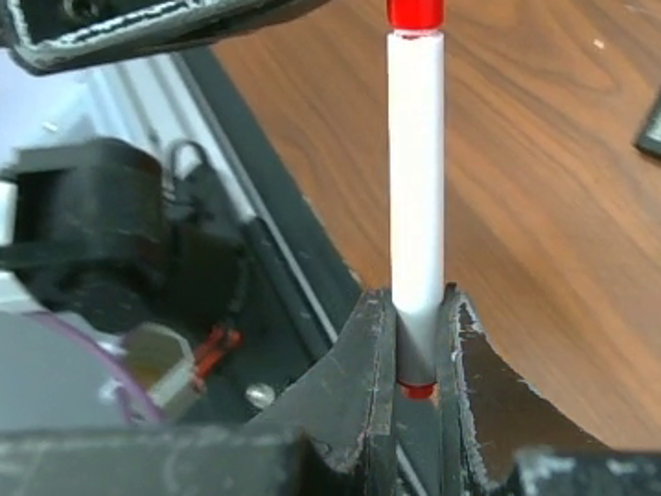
depth gap pixel (343,91) vs pixel (562,118)	10.3 cm.
